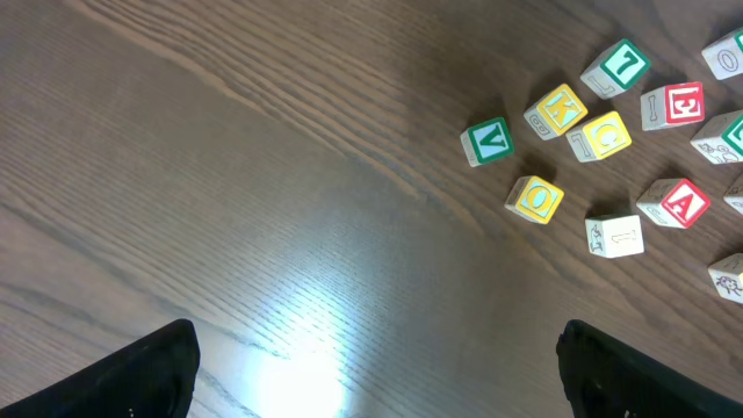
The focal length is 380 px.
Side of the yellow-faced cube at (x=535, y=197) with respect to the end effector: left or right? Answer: right
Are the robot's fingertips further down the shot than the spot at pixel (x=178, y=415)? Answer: no
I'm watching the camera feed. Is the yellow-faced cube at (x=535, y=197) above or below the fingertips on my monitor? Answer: above
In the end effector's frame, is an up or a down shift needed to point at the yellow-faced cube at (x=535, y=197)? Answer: down
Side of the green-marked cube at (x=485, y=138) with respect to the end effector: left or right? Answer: right
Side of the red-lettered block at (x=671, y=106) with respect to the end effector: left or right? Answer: right
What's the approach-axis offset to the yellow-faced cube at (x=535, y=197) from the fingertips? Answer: 0.200 m
